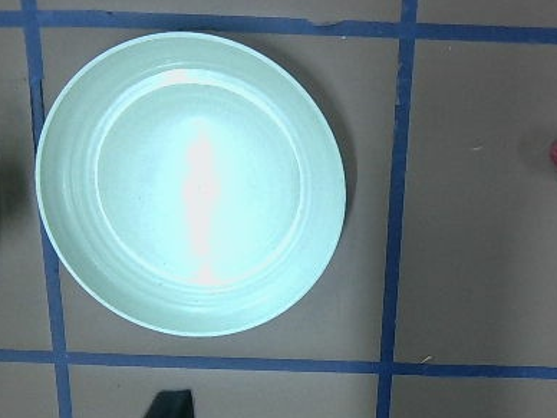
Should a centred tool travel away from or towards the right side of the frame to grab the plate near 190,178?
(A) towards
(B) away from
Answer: (B) away from
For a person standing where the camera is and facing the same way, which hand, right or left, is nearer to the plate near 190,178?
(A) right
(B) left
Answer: (B) left
